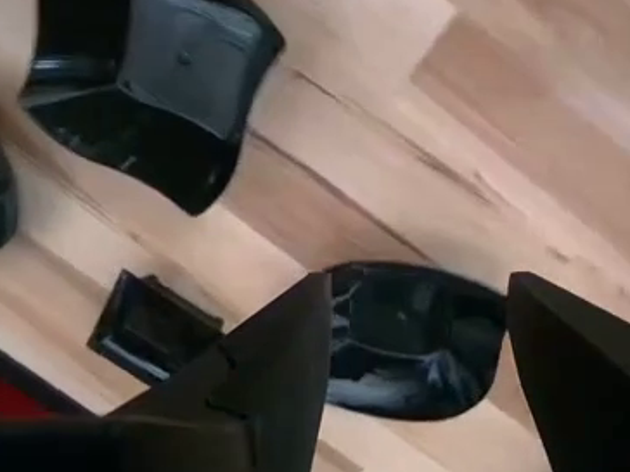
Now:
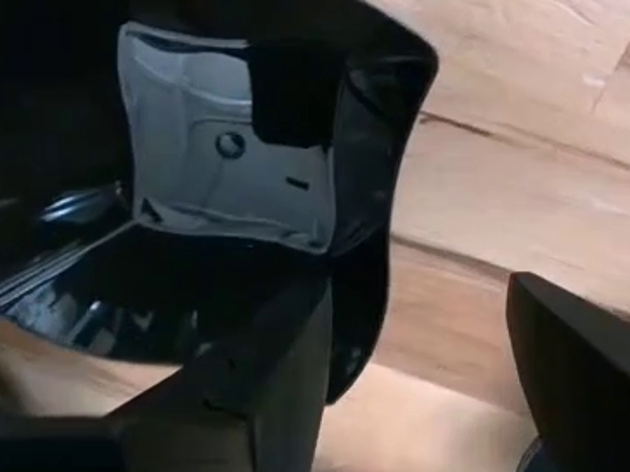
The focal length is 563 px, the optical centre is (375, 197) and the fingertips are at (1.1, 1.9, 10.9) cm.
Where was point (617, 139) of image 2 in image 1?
[401, 121]
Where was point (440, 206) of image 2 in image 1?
[297, 131]
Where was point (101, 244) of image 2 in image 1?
[93, 92]
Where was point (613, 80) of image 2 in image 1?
[403, 86]
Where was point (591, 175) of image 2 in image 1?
[385, 138]
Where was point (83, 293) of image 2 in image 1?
[74, 115]
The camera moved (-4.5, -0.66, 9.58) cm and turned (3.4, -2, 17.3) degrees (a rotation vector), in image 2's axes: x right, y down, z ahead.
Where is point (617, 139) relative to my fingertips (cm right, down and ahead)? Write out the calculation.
In image 1: (401, 121)
Lens distortion: small
With the camera's turn undone = (401, 121) rotated by (-3.4, 2, -17.3) degrees = (402, 147)
Shift in x = 402 − 617 = -215 px
Pixels from centre = 402 − 375 = 27 px
Depth = (focal length × move right − pixels from centre × move ahead) ÷ shift = (563 × (-4.5) − 27 × 9.58) ÷ (-215) = (-2533.5 − 258.66) ÷ (-215) = -2792.16 ÷ (-215) = 13.0 cm
Right of the camera = (x − centre x) × depth ÷ focal length = (617 − 375) × 13.0 ÷ 563 = 5.6 cm
Down from the camera = (y − centre y) × depth ÷ focal length = (139 − 197) × 13.0 ÷ 563 = -1.3 cm
Offset = (right, down, depth) − fingertips = (5.6, -1.3, 13.0) − (1.1, 1.9, 10.9) = (4.5, -3.2, 2.1) cm
Is that point where the fingertips would close? no
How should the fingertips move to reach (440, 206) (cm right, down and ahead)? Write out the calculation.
In image 1: (297, 131)
Lens distortion: small
With the camera's turn undone = (297, 131) rotated by (-3.4, 2, -17.3) degrees = (306, 187)
Shift in x = 306 − 440 = -134 px
Pixels from centre = 306 − 375 = -69 px
Depth = (focal length × move right − pixels from centre × move ahead) ÷ shift = (563 × (-4.5) − (-69) × 9.58) ÷ (-134) = (-2533.5 − (-661.02)) ÷ (-134) = -1872.48 ÷ (-134) = 14.0 cm
Right of the camera = (x − centre x) × depth ÷ focal length = (440 − 375) × 14.0 ÷ 563 = 1.6 cm
Down from the camera = (y − centre y) × depth ÷ focal length = (206 − 197) × 14.0 ÷ 563 = 0.2 cm
Offset = (right, down, depth) − fingertips = (1.6, 0.2, 14.0) − (1.1, 1.9, 10.9) = (0.5, -1.7, 3.1) cm
Is that point where the fingertips would close? no
